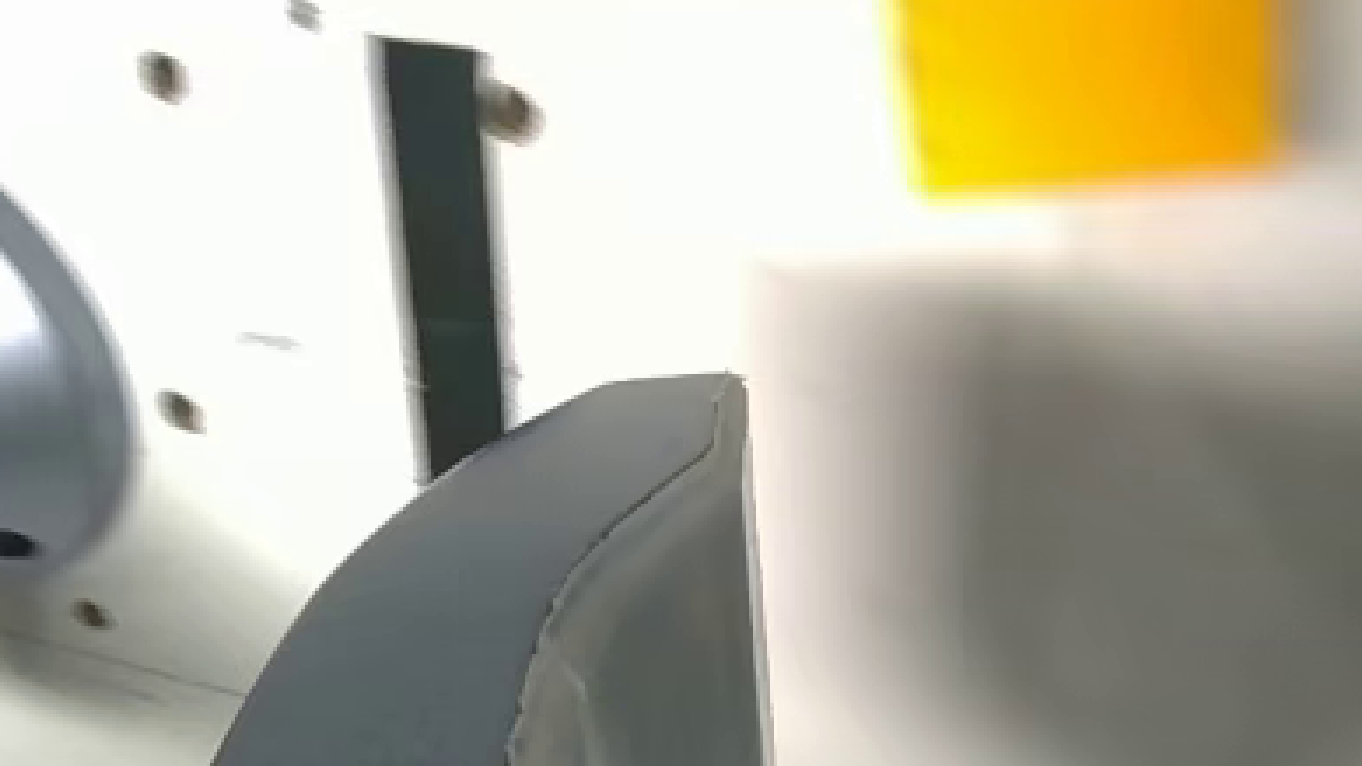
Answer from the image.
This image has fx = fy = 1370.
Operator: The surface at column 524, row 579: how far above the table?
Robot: 4.9 in
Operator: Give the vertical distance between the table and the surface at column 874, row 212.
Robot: 0.0 in
